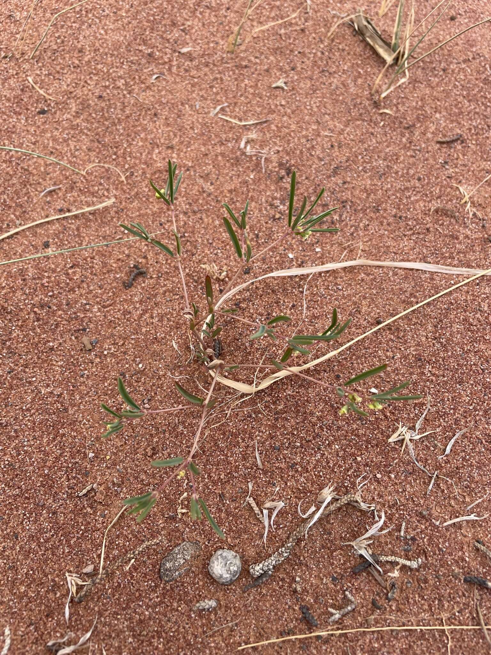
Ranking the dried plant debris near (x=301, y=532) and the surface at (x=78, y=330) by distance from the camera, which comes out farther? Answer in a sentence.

Of the dried plant debris near (x=301, y=532) and the surface at (x=78, y=330), the one with the larger depth is the surface at (x=78, y=330).

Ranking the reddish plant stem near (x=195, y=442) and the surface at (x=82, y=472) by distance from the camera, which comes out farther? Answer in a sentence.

Of the reddish plant stem near (x=195, y=442) and the surface at (x=82, y=472), the one with the larger depth is the surface at (x=82, y=472).

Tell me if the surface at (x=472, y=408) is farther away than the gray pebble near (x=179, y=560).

yes

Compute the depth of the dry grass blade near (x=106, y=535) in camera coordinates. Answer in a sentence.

In this image, the depth of the dry grass blade near (x=106, y=535) is roughly 22.1 cm.

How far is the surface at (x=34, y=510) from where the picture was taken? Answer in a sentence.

The camera is separated from the surface at (x=34, y=510) by 22.6 cm.

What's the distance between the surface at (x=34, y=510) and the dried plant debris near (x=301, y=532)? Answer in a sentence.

The Euclidean distance from the surface at (x=34, y=510) to the dried plant debris near (x=301, y=532) measures 9.9 cm.

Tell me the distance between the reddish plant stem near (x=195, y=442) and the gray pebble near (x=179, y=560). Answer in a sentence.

The gray pebble near (x=179, y=560) lies at a distance from the reddish plant stem near (x=195, y=442) of about 4.8 cm.

